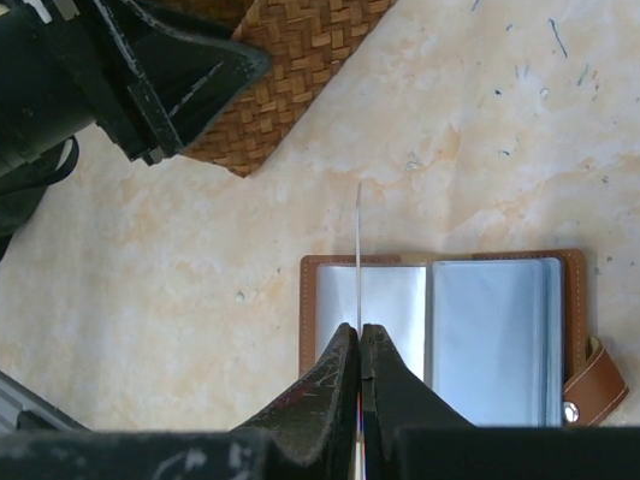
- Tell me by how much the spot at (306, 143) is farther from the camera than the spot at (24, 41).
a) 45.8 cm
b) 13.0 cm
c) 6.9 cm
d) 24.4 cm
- b
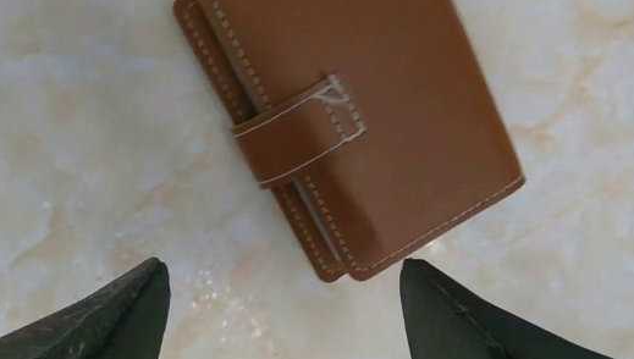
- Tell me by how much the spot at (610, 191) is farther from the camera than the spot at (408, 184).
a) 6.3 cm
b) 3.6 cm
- b
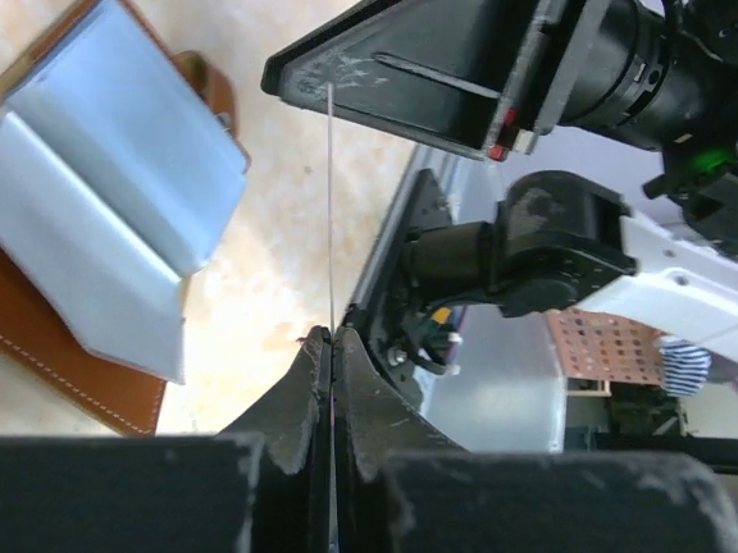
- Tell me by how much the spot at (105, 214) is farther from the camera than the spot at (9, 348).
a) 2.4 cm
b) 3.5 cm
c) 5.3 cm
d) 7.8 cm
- b
